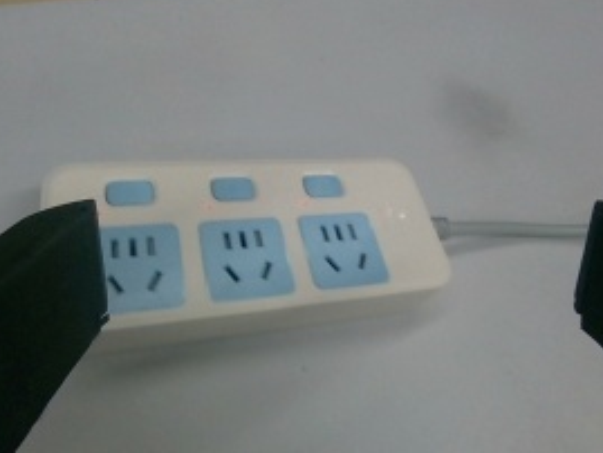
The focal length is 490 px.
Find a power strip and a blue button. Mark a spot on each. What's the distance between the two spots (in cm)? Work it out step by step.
Power strip: pixel (252, 245), depth ≈ 19.6 cm
Blue button: pixel (126, 191), depth ≈ 19.4 cm
Difference across the image ≈ 5.4 cm
Depth difference = 19.6 - 19.4 = 0.2 cm
Total distance = √(difference across the image² + depth difference²) = √(5.4² + 0.2²) = 5.4 cm
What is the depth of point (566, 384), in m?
0.236
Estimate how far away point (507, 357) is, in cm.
23.5
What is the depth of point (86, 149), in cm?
23.7
